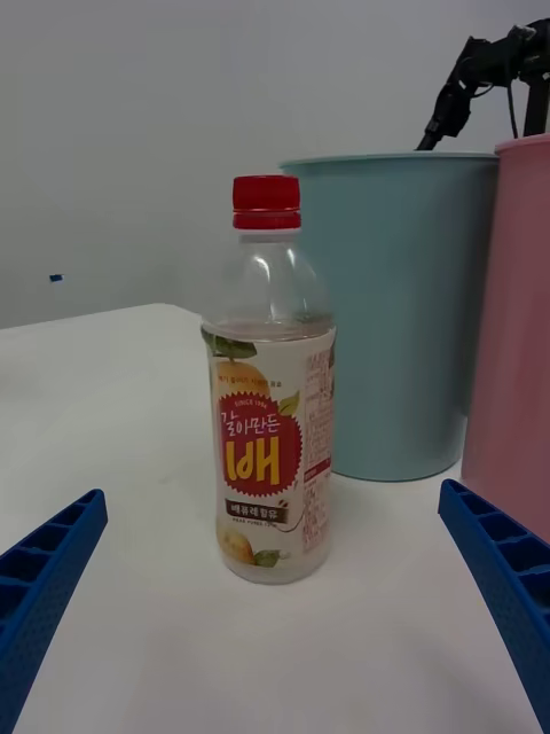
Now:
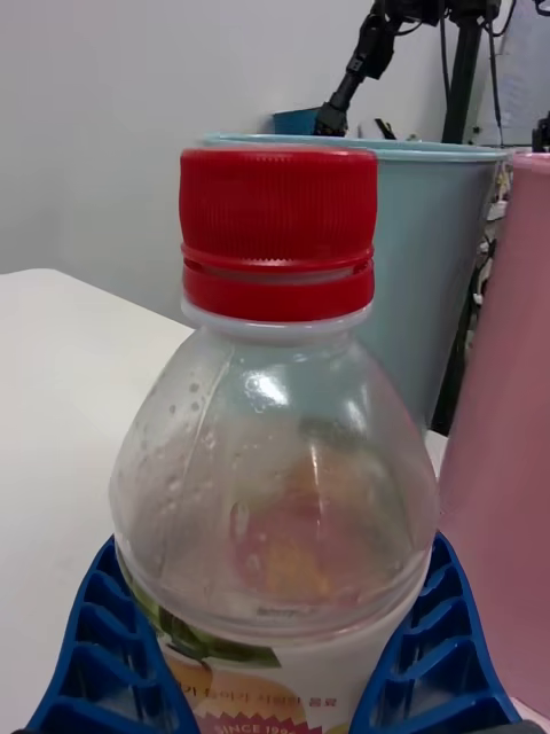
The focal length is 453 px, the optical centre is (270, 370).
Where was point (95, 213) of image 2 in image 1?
[204, 268]
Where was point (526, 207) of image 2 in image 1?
[502, 177]
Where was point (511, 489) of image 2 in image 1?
[508, 399]
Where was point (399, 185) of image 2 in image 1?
[415, 176]
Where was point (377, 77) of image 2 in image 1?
[455, 135]
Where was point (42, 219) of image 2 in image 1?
[160, 273]
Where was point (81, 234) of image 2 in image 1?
[191, 286]
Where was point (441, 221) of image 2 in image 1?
[453, 204]
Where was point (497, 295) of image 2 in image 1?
[491, 249]
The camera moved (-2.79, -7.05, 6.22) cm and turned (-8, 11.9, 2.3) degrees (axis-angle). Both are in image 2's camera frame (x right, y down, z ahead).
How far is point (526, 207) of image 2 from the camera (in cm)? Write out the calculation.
Match in image 1: (502, 177)
Lens distortion: small
Corrected for the turn = (502, 177) rotated by (8, -11.9, -2.3) degrees = (396, 109)
Shift in x = 396 - 526 = -130 px
Pixels from centre = 396 - 270 = 126 px
Depth = (focal length × move right - pixels from centre × move ahead) / shift = (453 × (-2.79) - 126 × 6.22) / (-130) = (-1263.87 - 783.72) / (-130) = -2047.59 / (-130) = 15.8 cm
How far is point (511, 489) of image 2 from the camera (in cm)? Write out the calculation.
Match in image 1: (508, 399)
Lens distortion: small
Corrected for the turn = (508, 399) rotated by (8, -11.9, -2.3) degrees = (398, 329)
Shift in y = 329 - 489 = -160 px
Pixels from centre = 329 - 370 = -41 px
Depth = (focal length × move down - pixels from centre × move ahead) / shift = (453 × (-7.05) - (-41) × 6.22) / (-160) = (-3193.65 - (-255.02)) / (-160) = -2938.63 / (-160) = 18.4 cm
